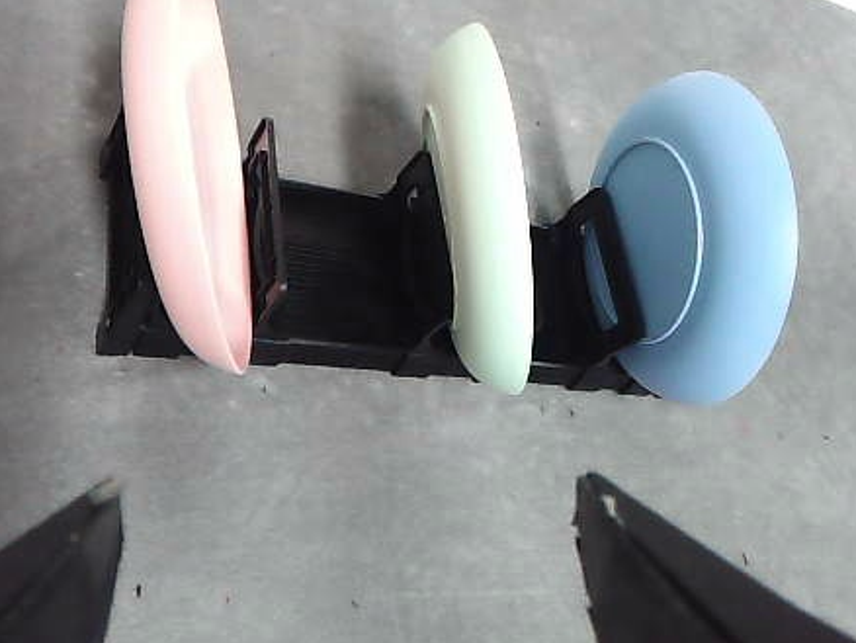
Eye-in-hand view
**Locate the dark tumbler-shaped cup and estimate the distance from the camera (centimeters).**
Not in this picture.

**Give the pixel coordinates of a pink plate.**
184,145

